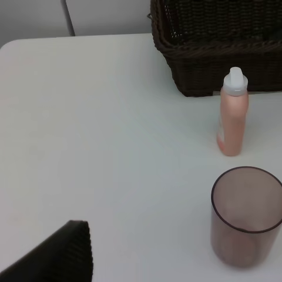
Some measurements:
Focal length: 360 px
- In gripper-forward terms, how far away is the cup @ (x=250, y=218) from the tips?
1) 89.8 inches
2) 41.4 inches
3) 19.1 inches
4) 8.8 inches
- 4) 8.8 inches
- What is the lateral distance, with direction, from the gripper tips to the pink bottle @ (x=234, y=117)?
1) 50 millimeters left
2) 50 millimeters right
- 2) 50 millimeters right
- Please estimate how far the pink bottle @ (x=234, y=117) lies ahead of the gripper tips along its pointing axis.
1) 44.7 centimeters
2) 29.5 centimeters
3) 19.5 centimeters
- 2) 29.5 centimeters
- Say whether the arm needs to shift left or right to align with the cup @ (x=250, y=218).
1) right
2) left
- 1) right
